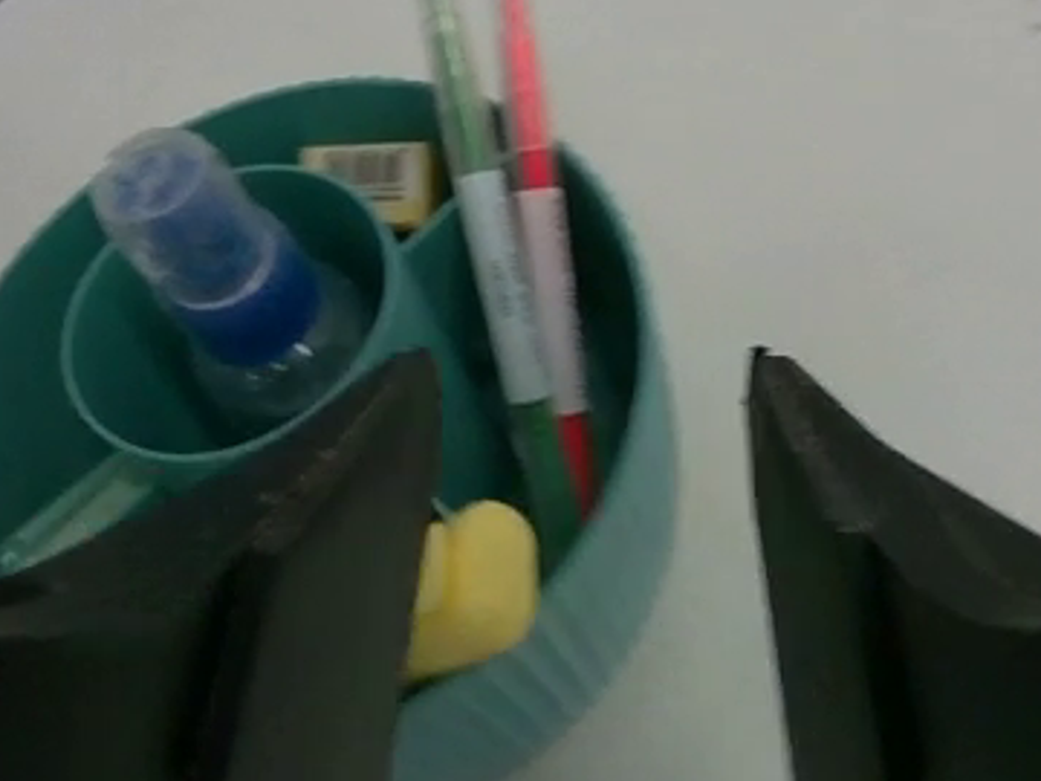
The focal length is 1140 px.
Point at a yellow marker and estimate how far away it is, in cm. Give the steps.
Pixel: (475, 588)
Edges: (468, 665), (490, 502)
Apparent span = sqrt((490 - 468)^2 + (665 - 502)^2) = 164 px
Physical span ≈ 2.6 cm
Distance from the camera = focal length * physical span / apparent span = 1140 * 2.6 / 164 = 18.1 cm
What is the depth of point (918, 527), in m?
0.088
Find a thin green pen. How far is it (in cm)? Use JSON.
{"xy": [475, 163], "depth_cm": 23.2}
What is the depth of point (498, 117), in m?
0.256
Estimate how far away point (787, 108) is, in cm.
36.9
